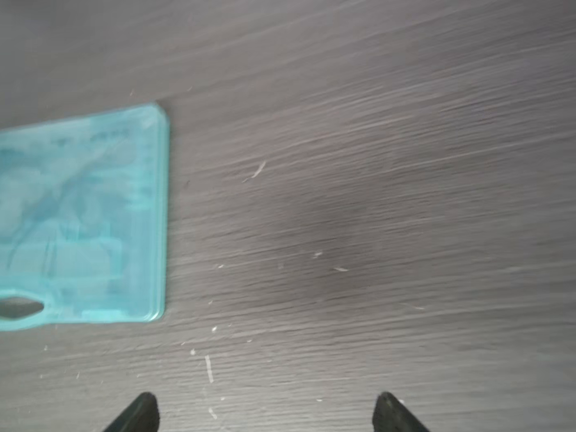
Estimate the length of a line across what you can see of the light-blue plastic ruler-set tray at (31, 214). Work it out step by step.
True size ≈ 17.6 cm
Opposite edges: (24, 127), (37, 325)
Apparent size = √((37 - 24)² + (325 - 127)²) = 198 px
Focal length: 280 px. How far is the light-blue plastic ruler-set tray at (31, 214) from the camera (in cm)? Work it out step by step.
Depth = focal length · true size / apparent size = 280 · 17.6 / 198 = 24.9 cm
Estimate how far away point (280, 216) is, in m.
0.197
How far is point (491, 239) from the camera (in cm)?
16.6
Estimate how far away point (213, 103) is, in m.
0.223
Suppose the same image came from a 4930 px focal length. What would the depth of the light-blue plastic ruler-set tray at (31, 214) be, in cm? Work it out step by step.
Depth = focal length · true size / apparent size = 4930 · 17.6 / 198 = 438.2 cm
